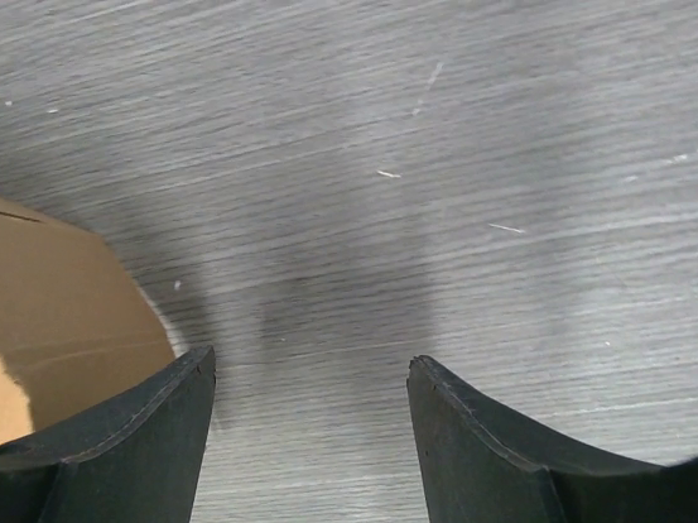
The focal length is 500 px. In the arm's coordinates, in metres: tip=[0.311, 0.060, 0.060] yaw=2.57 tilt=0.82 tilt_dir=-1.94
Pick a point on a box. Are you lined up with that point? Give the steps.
Box: pixel (34, 327)
Where the gripper would land, going straight down: (336, 340)
Gap right in the image ≈ -0.071 m
Gap up in the image ≈ 0.011 m
Image right, in the arm's axes = (cos(yaw), sin(yaw)) = (cos(2.57), sin(2.57)) = (-0.841, 0.541)
Image up, in the arm's axes = (-sin(yaw), cos(yaw)) = (-0.541, -0.841)
Move = gap right × image right + gap up × image up = -0.071 × (-0.841, 0.541) + 0.011 × (-0.541, -0.841) = (0.054, -0.048) m
New position = tip + move = (0.311, 0.060) + (0.054, -0.048) = (0.365, 0.012) m
Length of the move = √(0.054² + (-0.048)²) = 0.072 m
Lined up (within 0.02 m)? 0.072 ≥ 0.02, so no
